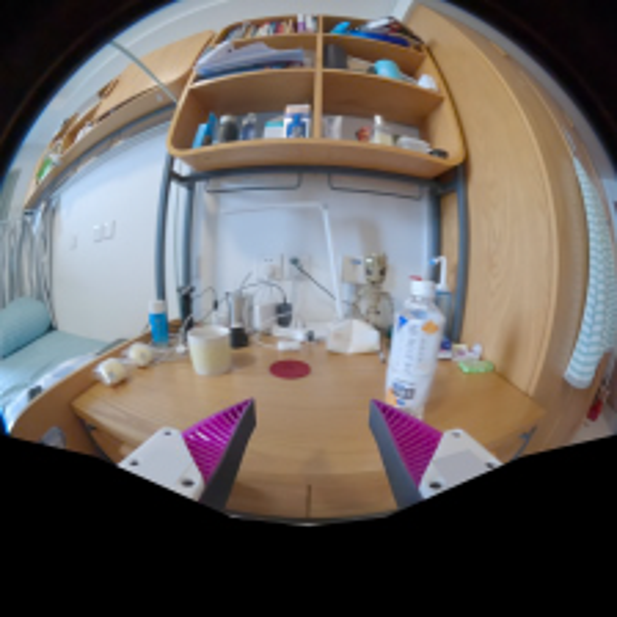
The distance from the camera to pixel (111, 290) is 811mm.
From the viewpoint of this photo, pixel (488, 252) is 456mm away.
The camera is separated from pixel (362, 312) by 763mm.
